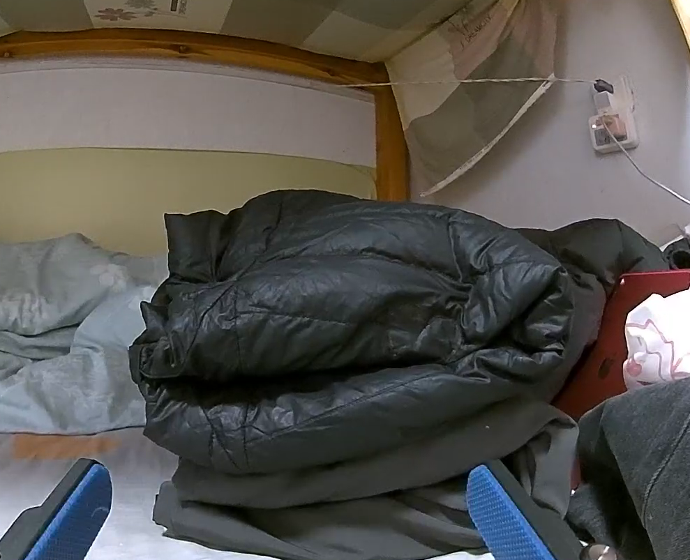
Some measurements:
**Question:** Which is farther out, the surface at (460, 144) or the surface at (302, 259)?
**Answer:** The surface at (460, 144)

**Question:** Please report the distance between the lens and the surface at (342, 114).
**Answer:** Around 129.9 cm

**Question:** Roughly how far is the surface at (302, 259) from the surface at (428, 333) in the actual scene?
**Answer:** Around 8.1 cm

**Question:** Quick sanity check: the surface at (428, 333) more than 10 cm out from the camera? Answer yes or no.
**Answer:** Yes

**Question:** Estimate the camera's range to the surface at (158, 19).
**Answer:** Around 86.6 cm

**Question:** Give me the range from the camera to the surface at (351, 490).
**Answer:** Around 23.5 cm

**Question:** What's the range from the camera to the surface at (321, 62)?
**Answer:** Around 119.6 cm

